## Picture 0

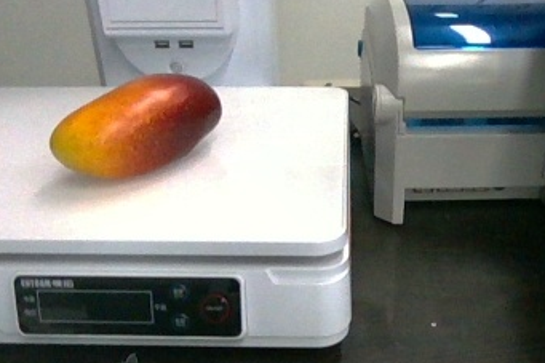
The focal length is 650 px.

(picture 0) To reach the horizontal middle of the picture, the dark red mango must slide right.
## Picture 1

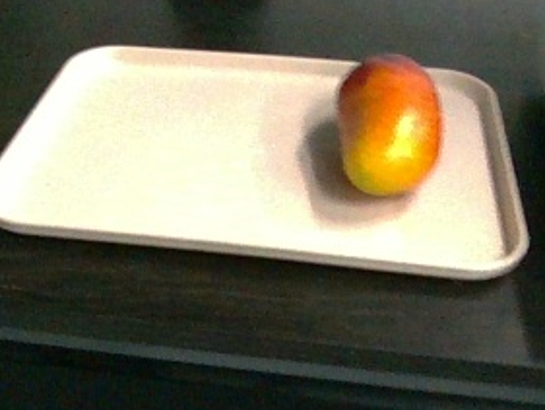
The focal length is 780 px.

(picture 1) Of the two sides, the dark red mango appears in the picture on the right.
